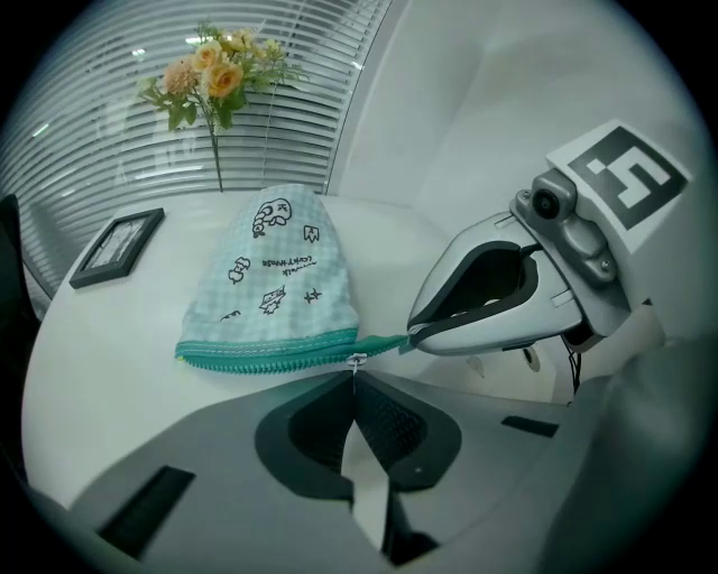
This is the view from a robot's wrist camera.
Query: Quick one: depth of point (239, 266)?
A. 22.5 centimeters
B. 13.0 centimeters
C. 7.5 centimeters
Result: B. 13.0 centimeters
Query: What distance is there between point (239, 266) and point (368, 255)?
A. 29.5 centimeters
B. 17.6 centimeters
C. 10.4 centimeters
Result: B. 17.6 centimeters
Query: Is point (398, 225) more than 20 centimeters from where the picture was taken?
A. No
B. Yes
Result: B. Yes
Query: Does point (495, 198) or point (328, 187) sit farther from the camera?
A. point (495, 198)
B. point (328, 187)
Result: B. point (328, 187)
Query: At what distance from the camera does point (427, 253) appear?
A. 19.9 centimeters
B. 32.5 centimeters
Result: B. 32.5 centimeters
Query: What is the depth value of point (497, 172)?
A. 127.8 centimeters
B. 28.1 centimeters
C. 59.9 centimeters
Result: B. 28.1 centimeters
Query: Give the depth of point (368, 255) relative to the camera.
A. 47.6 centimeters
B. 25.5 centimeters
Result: B. 25.5 centimeters
